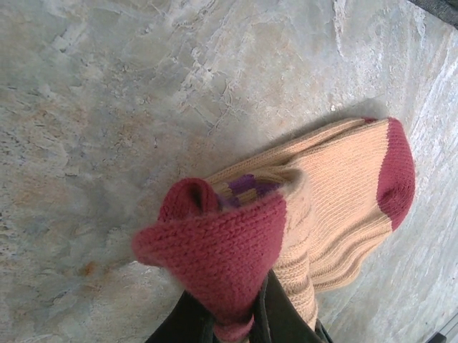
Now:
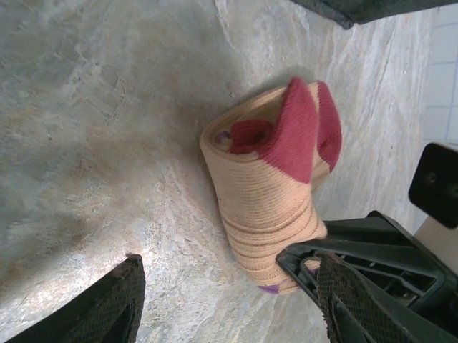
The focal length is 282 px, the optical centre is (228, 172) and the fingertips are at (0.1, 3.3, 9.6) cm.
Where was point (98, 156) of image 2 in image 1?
[195, 167]
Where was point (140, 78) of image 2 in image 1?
[247, 87]
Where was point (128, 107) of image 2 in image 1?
[231, 117]
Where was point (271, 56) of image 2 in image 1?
[378, 66]
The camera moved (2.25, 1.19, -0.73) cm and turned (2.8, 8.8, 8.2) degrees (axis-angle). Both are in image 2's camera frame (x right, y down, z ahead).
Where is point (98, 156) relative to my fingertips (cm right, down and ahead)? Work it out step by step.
Match in image 1: (195, 167)
Lens distortion: small
Without the rotation = (195, 167) rotated by (-2.8, -8.8, -8.2) degrees = (151, 189)
Parallax in x = 151 − 98 = 53 px
Pixels from centre = 151 − 228 = -77 px
Depth = (focal length × move right − pixels from centre × move ahead) ÷ parallax = (282 × 2.25 − (-77) × (-0.73)) ÷ 53 = (634.5 − 56.21) ÷ 53 = 578.29 ÷ 53 = 10.9 cm
Right of the camera = (x − centre x) × depth ÷ focal length = (98 − 228) × 10.9 ÷ 282 = -5.0 cm
Down from the camera = (y − centre y) × depth ÷ focal length = (156 − 172) × 10.9 ÷ 282 = -0.6 cm
From the fingertips = (right, down, depth) − fingertips = (-5.0, -0.6, 10.9) − (0.1, 3.3, 9.6) = (-5.1, -3.9, 1.3) cm
Between the fingers? no
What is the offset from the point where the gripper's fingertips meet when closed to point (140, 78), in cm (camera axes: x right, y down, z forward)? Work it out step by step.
Match in image 1: (247, 87)
Lens distortion: small
Without the rotation = (247, 87) rotated by (-2.8, -8.8, -8.2) degrees = (193, 103)
Parallax in x = 193 − 140 = 53 px
Pixels from centre = 193 − 228 = -35 px
Depth = (focal length × move right − pixels from centre × move ahead) ÷ parallax = (282 × 2.25 − (-35) × (-0.73)) ÷ 53 = (634.5 − 25.55) ÷ 53 = 608.95 ÷ 53 = 11.5 cm
Right of the camera = (x − centre x) × depth ÷ focal length = (140 − 228) × 11.5 ÷ 282 = -3.6 cm
Down from the camera = (y − centre y) × depth ÷ focal length = (78 − 172) × 11.5 ÷ 282 = -3.8 cm
From the fingertips = (right, down, depth) − fingertips = (-3.6, -3.8, 11.5) − (0.1, 3.3, 9.6) = (-3.7, -7.1, 1.9) cm
Between the fingers? no
